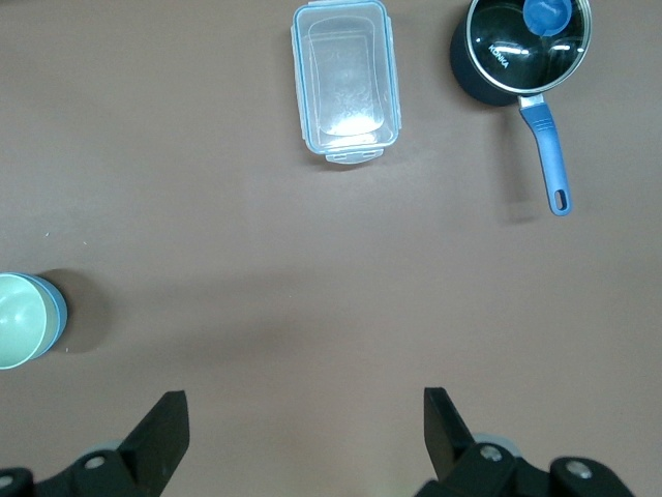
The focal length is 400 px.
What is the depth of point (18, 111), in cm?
60.7
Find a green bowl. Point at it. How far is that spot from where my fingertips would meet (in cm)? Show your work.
Where the fingertips would meet: at (307, 396), depth ≈ 16.4 cm
Green bowl: at (16, 321), depth ≈ 61.9 cm
Forward = object depth − fingertip depth = 61.9 − 16.4 = 45.5 cm
Right of the fingertips ≈ -48.5 cm
Down from the fingertips ≈ 5.2 cm
Distance = √(forward² + right² + down²) = √(45.5² + (-48.5)² + 5.2²) = 66.7 cm
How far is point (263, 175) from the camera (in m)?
0.625
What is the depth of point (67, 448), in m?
0.650
